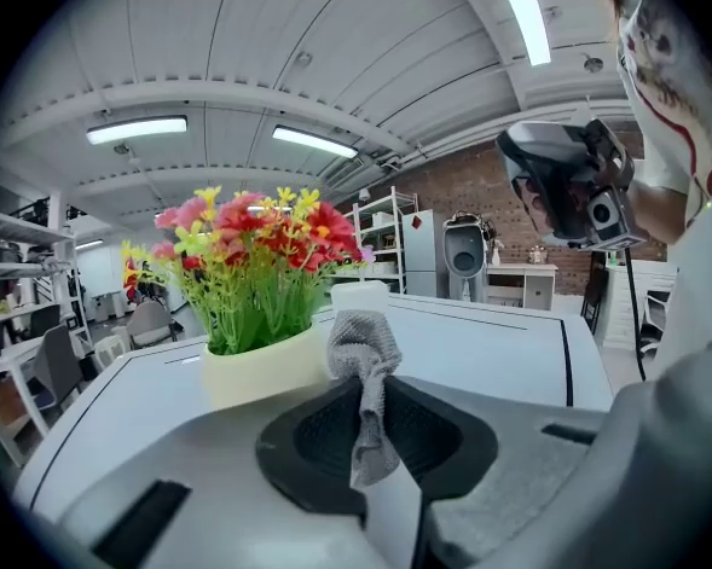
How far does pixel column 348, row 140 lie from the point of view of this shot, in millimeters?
2646 millimeters
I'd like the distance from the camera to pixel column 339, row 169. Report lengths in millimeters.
3509 millimeters
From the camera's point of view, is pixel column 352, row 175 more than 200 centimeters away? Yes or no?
yes
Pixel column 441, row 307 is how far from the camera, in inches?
16.9 inches
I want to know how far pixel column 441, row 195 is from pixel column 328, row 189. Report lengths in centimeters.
279.6 centimeters
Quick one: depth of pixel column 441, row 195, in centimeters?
271.9 centimeters
